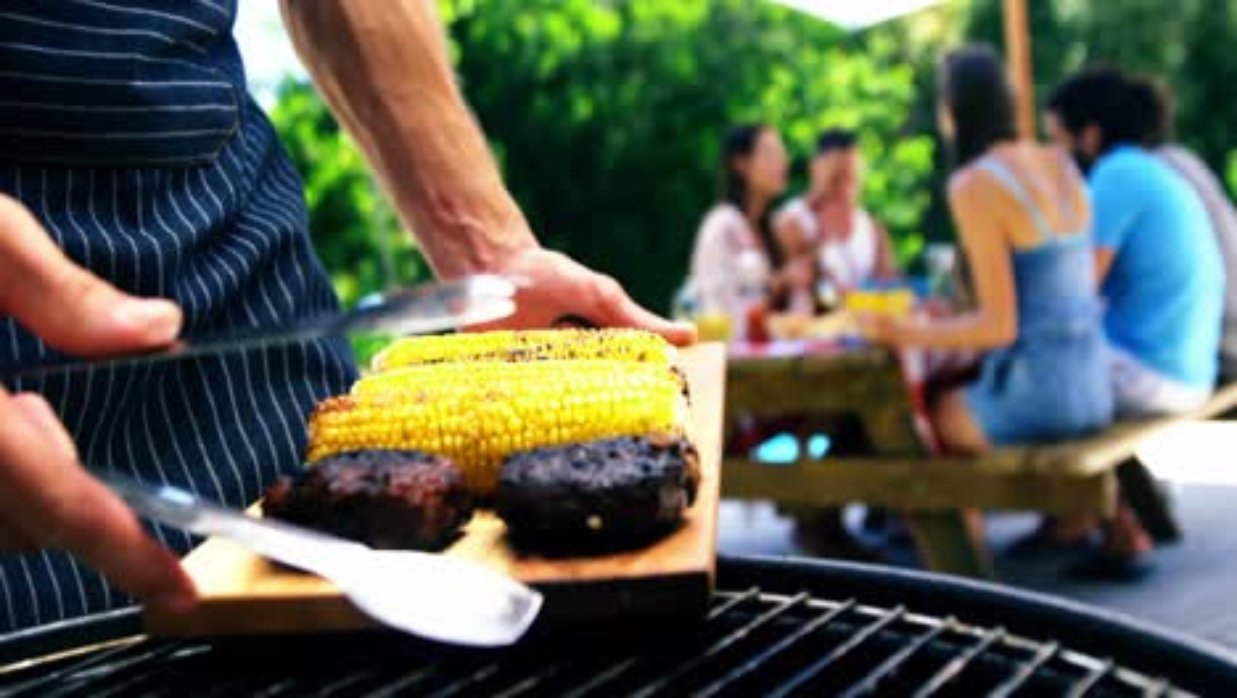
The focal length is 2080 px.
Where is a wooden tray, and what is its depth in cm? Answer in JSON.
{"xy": [485, 540], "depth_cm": 104.0}
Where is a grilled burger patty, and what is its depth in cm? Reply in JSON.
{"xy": [376, 498], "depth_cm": 100.0}
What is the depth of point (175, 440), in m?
1.254
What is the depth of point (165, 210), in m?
1.272
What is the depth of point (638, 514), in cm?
98.5
